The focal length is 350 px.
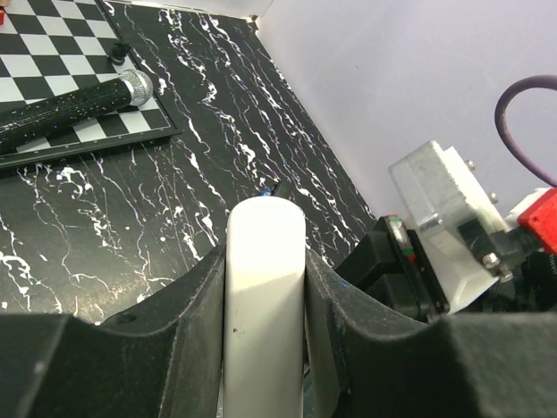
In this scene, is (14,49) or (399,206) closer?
(14,49)

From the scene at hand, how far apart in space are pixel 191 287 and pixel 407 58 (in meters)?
0.767

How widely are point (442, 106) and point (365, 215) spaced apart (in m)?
0.276

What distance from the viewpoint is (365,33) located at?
2.520ft

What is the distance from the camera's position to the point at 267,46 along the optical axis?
0.915 metres

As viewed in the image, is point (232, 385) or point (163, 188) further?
point (163, 188)

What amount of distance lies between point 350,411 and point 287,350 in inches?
2.05

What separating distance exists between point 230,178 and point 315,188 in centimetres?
20.9

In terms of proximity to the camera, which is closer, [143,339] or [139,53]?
[143,339]

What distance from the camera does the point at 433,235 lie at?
14.3 cm

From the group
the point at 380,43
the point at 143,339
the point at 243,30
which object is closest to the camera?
the point at 143,339

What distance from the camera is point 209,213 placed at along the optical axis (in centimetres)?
54.9

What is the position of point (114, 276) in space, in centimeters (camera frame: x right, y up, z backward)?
(-19.9, -8.2, -41.9)

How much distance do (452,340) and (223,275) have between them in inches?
4.03

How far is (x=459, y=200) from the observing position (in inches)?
5.34

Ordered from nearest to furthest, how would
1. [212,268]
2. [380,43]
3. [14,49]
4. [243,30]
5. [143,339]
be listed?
[143,339] → [212,268] → [14,49] → [380,43] → [243,30]

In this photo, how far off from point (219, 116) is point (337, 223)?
0.321 metres

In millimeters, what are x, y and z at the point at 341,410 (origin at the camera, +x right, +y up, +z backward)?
(13, -42, -72)

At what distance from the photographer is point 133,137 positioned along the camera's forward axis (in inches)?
19.69

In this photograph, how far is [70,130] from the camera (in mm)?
445

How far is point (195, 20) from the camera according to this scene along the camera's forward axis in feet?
2.484

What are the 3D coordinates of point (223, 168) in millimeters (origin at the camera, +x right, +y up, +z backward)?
(-97, 71, -609)

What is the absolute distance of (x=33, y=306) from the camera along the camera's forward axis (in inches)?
14.00
